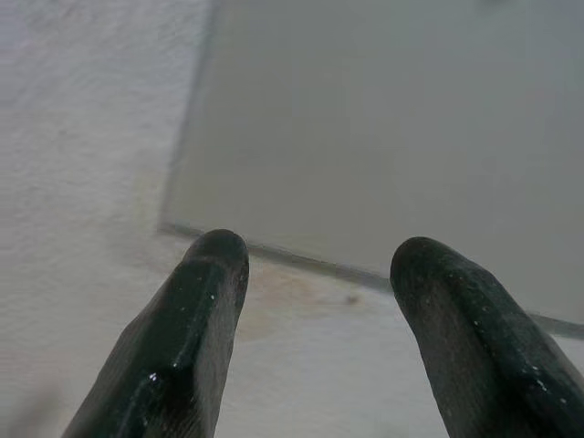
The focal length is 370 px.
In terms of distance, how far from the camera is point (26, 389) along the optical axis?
203 mm

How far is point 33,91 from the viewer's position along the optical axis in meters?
0.134

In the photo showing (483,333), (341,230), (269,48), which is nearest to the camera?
(483,333)

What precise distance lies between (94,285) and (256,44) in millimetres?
131

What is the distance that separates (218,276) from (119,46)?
103mm

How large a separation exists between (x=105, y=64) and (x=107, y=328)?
0.416ft

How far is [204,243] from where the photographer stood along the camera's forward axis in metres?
0.088

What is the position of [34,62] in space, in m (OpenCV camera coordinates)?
(-0.093, -0.055, 0.130)

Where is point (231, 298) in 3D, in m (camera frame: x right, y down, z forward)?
(-0.014, 0.018, 0.080)

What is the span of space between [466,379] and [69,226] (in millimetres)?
161

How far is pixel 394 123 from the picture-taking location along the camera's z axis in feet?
0.478

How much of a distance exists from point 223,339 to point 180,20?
110 mm

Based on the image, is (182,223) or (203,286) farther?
(182,223)

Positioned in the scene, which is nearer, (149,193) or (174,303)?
(174,303)

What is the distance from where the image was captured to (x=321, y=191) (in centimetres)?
15.6

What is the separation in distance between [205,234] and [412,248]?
0.054 metres

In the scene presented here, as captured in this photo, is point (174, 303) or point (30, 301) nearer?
point (174, 303)

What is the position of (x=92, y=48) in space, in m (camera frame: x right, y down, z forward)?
(-0.072, -0.060, 0.129)

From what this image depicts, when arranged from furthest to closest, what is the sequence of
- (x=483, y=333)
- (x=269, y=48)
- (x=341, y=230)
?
(x=341, y=230), (x=269, y=48), (x=483, y=333)

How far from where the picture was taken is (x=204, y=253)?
82 millimetres

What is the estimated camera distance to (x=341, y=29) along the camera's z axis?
5.12 inches

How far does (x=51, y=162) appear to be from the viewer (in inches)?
5.76

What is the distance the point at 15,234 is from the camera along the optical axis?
159 mm
